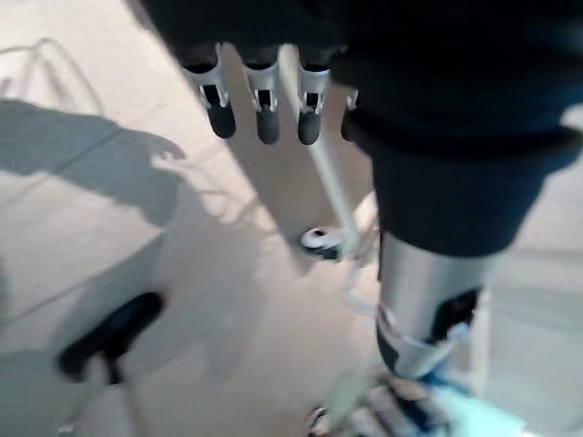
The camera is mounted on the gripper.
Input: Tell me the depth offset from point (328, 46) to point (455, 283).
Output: 0.026 metres
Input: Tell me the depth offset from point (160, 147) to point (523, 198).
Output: -0.484 metres
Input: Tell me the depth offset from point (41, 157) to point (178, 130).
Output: 0.111 metres
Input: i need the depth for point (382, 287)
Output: 0.106 metres
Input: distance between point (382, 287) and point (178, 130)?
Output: 0.568 metres
